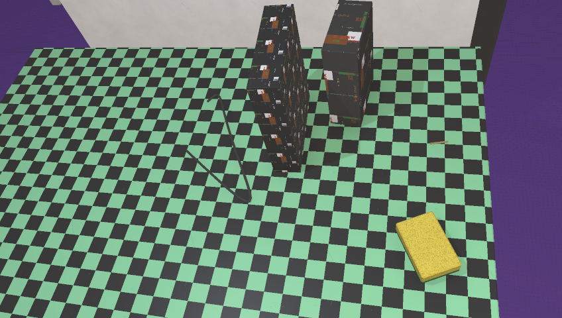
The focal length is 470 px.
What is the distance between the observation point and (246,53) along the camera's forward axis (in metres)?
1.189

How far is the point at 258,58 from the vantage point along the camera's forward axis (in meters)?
0.800

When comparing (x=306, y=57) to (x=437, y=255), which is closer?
(x=437, y=255)

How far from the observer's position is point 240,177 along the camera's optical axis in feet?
3.215

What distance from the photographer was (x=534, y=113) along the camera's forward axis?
6.616 ft

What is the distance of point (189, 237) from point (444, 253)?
0.469 meters

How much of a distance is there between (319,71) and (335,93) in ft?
0.636

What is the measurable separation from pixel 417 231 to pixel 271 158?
0.307m

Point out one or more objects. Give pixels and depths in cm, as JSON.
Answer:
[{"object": "sponge", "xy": [427, 247], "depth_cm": 80.0}, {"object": "box", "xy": [348, 61], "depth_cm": 85.2}]

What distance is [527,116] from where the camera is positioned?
2.013 metres

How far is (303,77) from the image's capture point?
0.989 metres

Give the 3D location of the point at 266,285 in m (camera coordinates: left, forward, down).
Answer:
(0.026, 0.839, 0.224)

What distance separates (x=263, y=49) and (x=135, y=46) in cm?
90.0

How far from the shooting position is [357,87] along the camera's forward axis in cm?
90.1

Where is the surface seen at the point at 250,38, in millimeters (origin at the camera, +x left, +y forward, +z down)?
(92, 1442, -369)

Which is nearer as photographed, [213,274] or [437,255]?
[437,255]

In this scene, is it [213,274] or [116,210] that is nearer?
[213,274]

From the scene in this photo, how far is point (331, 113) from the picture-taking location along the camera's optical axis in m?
0.991
